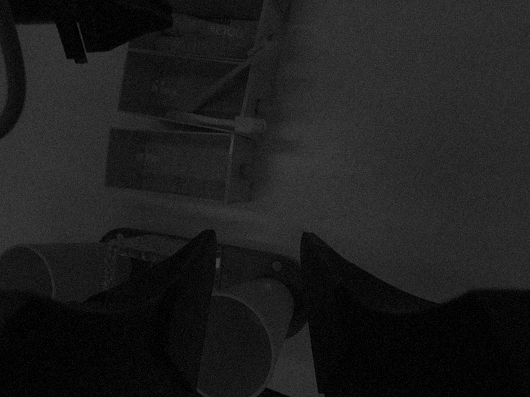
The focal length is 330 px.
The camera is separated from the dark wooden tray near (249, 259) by 38 centimetres.
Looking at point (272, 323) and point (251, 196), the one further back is point (251, 196).
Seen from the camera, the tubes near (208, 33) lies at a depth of 40 centimetres.
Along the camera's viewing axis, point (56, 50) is 51 centimetres out.
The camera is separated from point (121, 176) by 41 centimetres.
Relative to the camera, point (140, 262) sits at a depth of 43 centimetres.
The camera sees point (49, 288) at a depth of 38 centimetres.
